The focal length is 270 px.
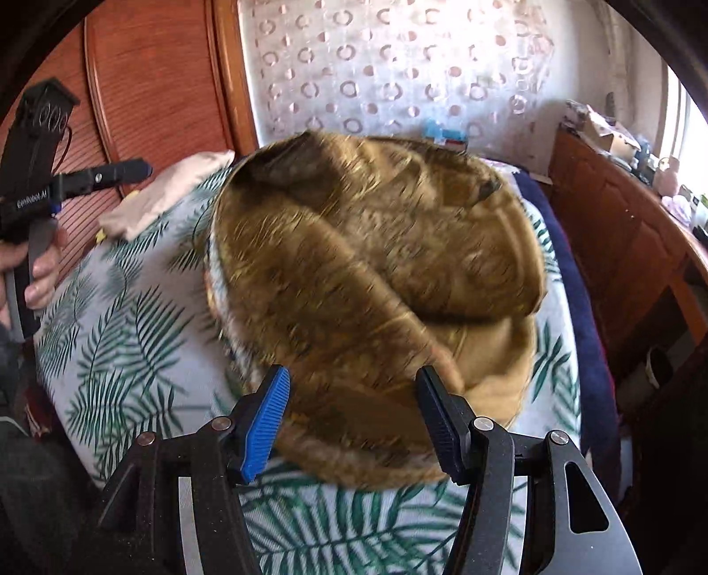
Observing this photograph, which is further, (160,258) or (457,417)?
(160,258)

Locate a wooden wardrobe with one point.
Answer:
[150, 102]

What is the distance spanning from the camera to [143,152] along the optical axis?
2.254 ft

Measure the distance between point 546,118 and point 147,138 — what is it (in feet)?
7.74

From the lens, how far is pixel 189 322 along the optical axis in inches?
9.52

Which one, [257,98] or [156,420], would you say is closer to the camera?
[156,420]

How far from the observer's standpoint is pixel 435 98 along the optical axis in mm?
1497

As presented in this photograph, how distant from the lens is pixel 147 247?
34.3 cm

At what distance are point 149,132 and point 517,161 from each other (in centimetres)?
226.1

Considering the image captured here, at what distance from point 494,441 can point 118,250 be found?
564mm

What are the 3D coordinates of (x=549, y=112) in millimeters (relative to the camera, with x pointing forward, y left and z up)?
(1217, -1411, 1366)

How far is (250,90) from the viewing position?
1.67 meters

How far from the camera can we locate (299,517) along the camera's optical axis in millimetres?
125

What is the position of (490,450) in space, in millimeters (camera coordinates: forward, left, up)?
(60, -38, -40)

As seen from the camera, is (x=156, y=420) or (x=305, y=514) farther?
(x=156, y=420)

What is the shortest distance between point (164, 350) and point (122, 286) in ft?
0.58

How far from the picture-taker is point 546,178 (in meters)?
1.53

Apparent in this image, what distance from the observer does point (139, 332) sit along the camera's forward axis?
23.8 centimetres
